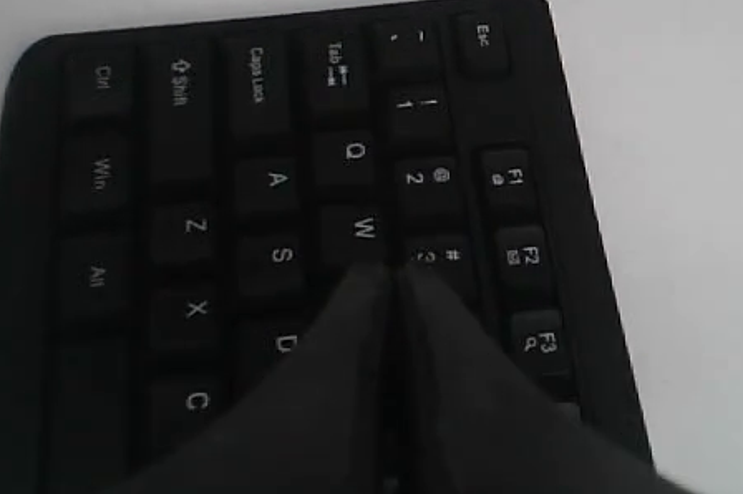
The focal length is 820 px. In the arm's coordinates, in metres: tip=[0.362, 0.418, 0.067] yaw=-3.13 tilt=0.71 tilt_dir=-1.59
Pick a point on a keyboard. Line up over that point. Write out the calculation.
Keyboard: pixel (196, 174)
Where the gripper would land: (373, 391)
Error right in the image ~ -0.042 m
Error up in the image ~ 0.046 m
Image right, in the arm's axes = (cos(yaw), sin(yaw)) = (cos(-3.13), sin(-3.13)) = (-1.000, -0.012)
Image up, in the arm's axes = (-sin(yaw), cos(yaw)) = (0.012, -1.000)
Move = error right * image right + error up * image up = -0.042 * (-1.000, -0.012) + 0.046 * (0.012, -1.000) = (0.043, -0.045) m
Target = tip + move = (0.362, 0.418) + (0.043, -0.045) = (0.405, 0.373) m
Length of the move = sqrt(0.043**2 + (-0.045)**2) = 0.062 m
Lined up before the move (within 0.02 m)? 0.062 >= 0.02, so no
